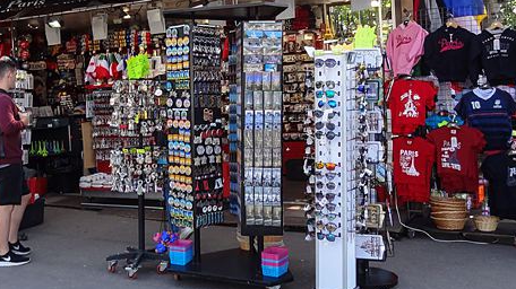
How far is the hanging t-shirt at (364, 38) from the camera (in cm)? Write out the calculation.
Opposite edges: (364, 25), (364, 49)
Physical size ~ 20.5 cm
Apparent size = 49 - 25 = 24 px
Focal length ~ 550 px
Distance from the camera = focal length * physical size / apparent size = 550 * 20.5 / 24 = 469.8 cm
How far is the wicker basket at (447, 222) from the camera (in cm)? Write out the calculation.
Opposite edges: (431, 218), (467, 219)
Physical size ~ 36.9 cm
Apparent size = sqrt((467 - 431)**2 + (219 - 218)**2) = 36 px
Distance from the camera = focal length * physical size / apparent size = 550 * 36.9 / 36 = 563.8 cm
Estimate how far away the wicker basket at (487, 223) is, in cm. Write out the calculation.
Opposite edges: (473, 222), (498, 222)
Physical size ~ 24.7 cm
Apparent size = 498 - 473 = 25 px
Distance from the camera = focal length * physical size / apparent size = 550 * 24.7 / 25 = 543.4 cm
